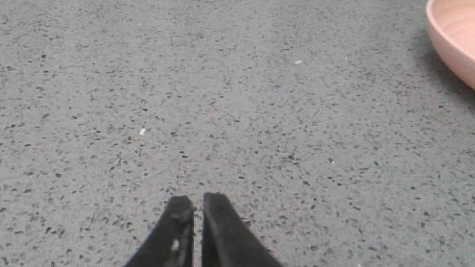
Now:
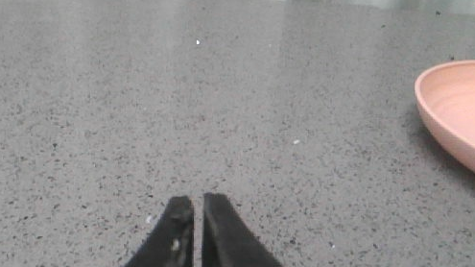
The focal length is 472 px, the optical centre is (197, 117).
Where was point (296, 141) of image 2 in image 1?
[297, 61]
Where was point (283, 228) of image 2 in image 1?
[282, 143]
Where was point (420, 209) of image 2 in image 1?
[424, 130]
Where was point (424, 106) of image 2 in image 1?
[436, 25]
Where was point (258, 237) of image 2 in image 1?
[256, 152]
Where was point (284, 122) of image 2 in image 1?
[286, 42]
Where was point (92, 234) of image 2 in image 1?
[83, 144]
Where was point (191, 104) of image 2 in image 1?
[188, 21]
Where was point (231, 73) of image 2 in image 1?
out of view
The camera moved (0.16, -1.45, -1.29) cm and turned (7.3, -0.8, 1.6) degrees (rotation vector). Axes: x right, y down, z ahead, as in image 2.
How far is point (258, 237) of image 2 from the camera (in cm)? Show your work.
Same point in image 1: (256, 152)
Lens distortion: small
Corrected for the turn = (256, 152) rotated by (-7.3, 0.8, -1.6) degrees = (266, 212)
Shift in y = 212 - 237 = -25 px
Pixels from centre = 212 - 117 = 95 px
Depth = (focal length * move down - pixels from centre * move ahead) / shift = (472 * (-1.45) - 95 * (-1.29)) / (-25) = (-684.4 - (-122.55)) / (-25) = -561.85 / (-25) = 22.5 cm
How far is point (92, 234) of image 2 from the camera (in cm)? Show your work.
Same point in image 1: (83, 144)
Lens distortion: small
Corrected for the turn = (83, 144) rotated by (-7.3, 0.8, -1.6) degrees = (90, 208)
Shift in y = 208 - 234 = -26 px
Pixels from centre = 208 - 117 = 91 px
Depth = (focal length * move down - pixels from centre * move ahead) / shift = (472 * (-1.45) - 91 * (-1.29)) / (-26) = (-684.4 - (-117.39)) / (-26) = -567.01 / (-26) = 21.8 cm
